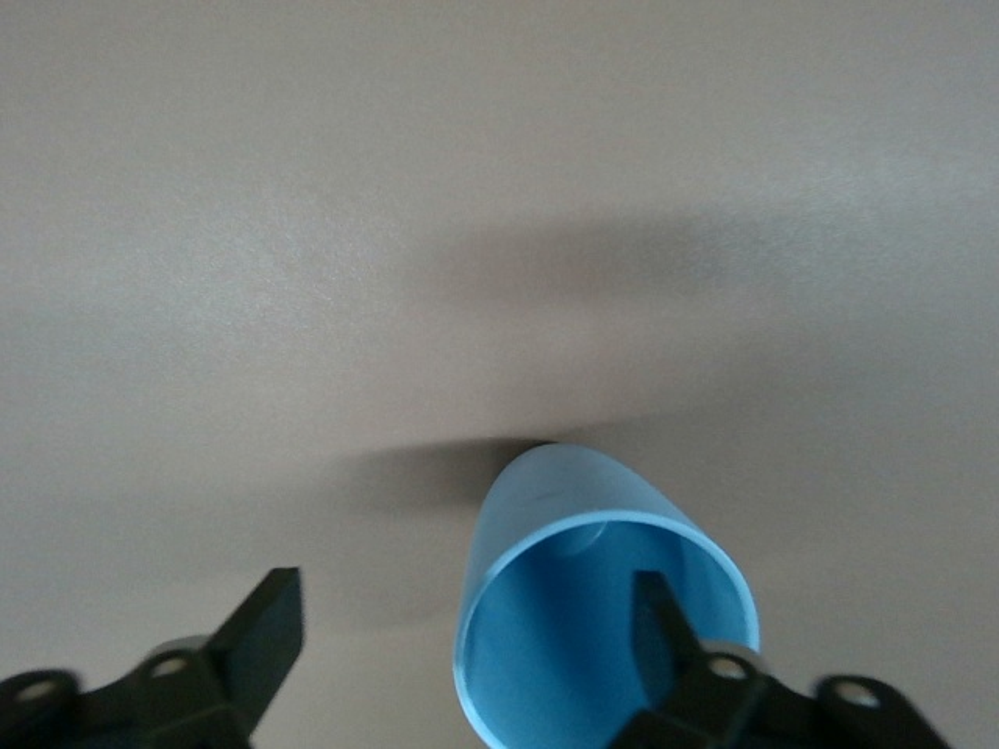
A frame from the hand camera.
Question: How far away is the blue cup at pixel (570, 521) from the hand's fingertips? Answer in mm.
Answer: 46

